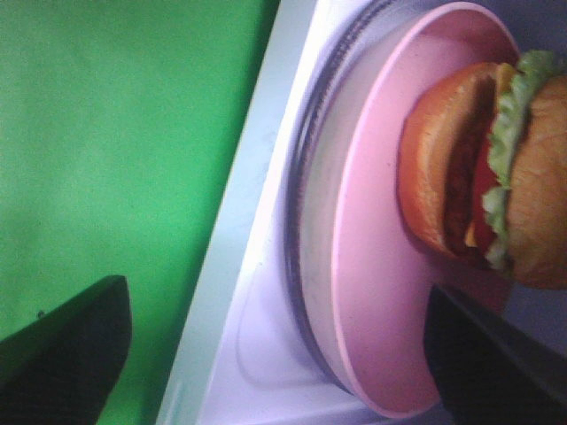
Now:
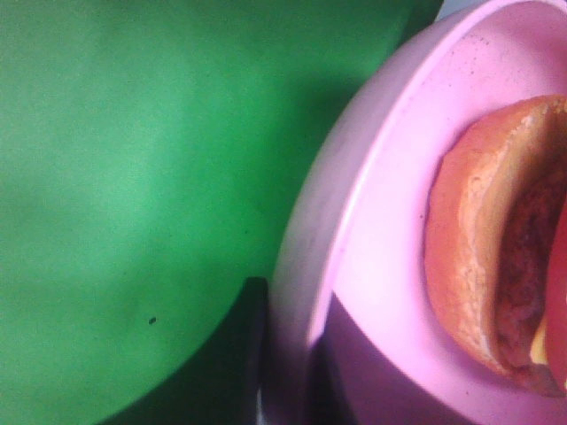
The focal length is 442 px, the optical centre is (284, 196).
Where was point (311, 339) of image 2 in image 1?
moved
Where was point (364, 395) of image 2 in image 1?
on the gripper
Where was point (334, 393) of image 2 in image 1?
on the gripper
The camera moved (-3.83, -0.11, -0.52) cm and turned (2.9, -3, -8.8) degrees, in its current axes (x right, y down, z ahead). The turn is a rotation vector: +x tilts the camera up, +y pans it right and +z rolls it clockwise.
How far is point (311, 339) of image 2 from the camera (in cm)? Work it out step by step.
In image 1: it moved, so can't triangulate
Depth ~ 8.4 cm
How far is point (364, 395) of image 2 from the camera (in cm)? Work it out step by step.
In image 1: it moves with the camera, so can't triangulate
Depth ~ 6.7 cm
